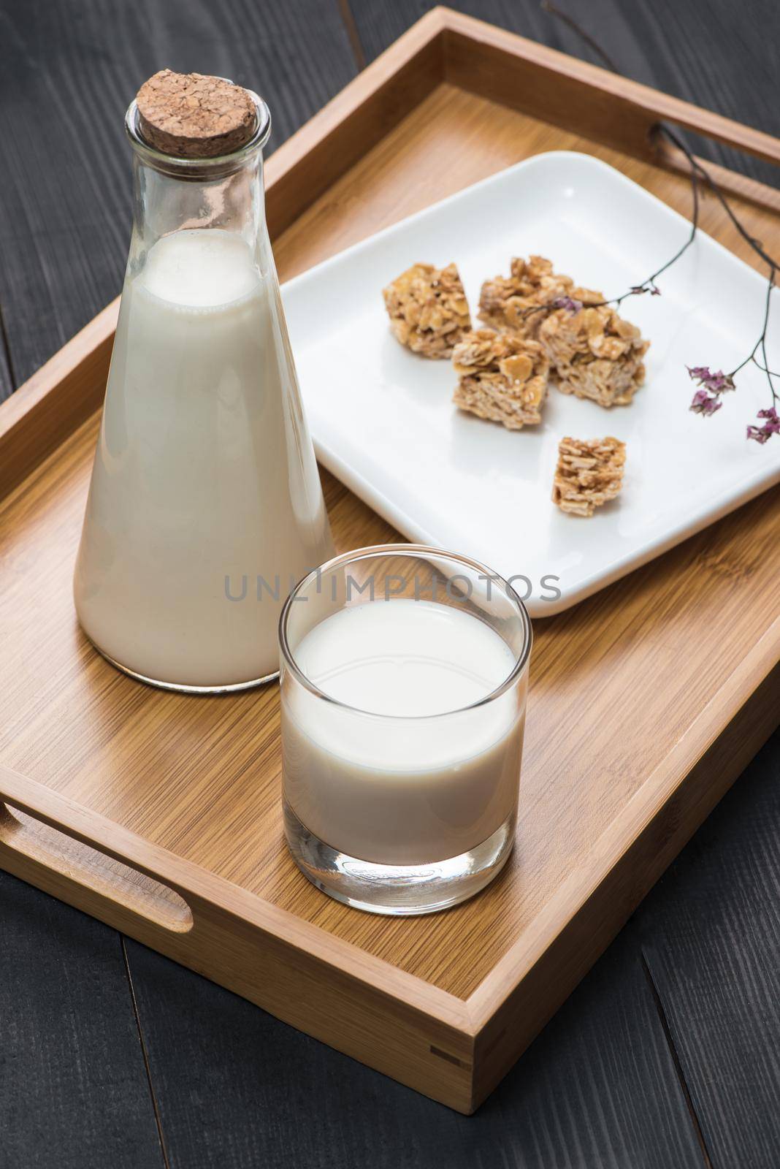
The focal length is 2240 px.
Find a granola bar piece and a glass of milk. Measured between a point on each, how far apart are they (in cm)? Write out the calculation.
Granola bar piece: at (526, 296), depth ≈ 91.7 cm
Glass of milk: at (402, 728), depth ≈ 67.7 cm
Gap in the image plane ≈ 16.9 cm
Depth gap = 91.7 − 67.7 = 24.0 cm
Distance = √(gap in the image plane² + depth gap²) = √(16.9² + 24.0²) = 29.4 cm
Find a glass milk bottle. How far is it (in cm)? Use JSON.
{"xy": [196, 412], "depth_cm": 72.5}
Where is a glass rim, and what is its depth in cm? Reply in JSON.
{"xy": [410, 553], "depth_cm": 73.5}
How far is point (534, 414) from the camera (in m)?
0.88
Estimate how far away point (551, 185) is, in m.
0.98
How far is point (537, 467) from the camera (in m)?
0.87
